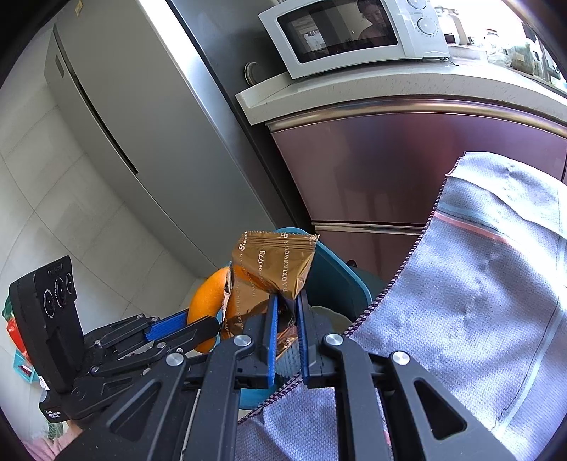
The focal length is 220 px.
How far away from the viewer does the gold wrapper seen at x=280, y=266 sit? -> approx. 4.5 inches
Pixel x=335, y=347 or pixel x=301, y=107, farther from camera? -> pixel x=301, y=107
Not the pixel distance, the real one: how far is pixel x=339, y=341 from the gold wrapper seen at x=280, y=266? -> approx. 2.0 inches
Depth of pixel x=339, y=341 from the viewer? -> approx. 3.0 inches
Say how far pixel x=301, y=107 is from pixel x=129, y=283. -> approx. 51.2 inches
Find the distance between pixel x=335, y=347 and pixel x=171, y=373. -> approx. 2.3 inches
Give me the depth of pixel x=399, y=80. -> approx. 9.6 inches
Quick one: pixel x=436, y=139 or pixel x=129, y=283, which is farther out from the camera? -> pixel x=129, y=283
